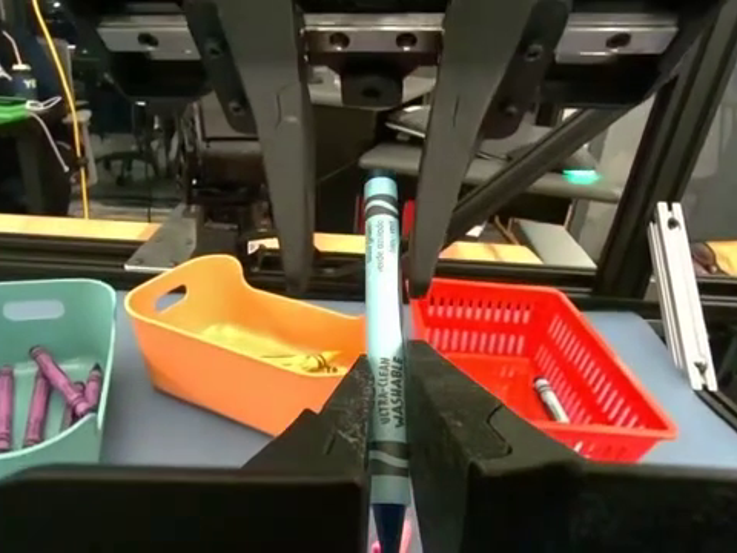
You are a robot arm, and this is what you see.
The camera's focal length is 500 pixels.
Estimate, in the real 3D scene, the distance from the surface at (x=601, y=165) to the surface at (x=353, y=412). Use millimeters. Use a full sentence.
The surface at (x=353, y=412) lies at a distance from the surface at (x=601, y=165) of about 694 mm.
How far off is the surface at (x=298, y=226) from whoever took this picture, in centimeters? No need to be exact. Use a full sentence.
The camera sees the surface at (x=298, y=226) at a depth of 12 cm.
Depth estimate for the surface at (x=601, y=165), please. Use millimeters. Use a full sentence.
From the viewpoint of this photo, the surface at (x=601, y=165) is 674 mm away.
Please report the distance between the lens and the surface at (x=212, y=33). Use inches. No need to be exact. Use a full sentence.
The estimated depth of the surface at (x=212, y=33) from the camera is 5 in.
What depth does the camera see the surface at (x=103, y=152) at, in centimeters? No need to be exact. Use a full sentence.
The z-distance from the camera to the surface at (x=103, y=152) is 272 cm.
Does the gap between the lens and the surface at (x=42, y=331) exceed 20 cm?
yep
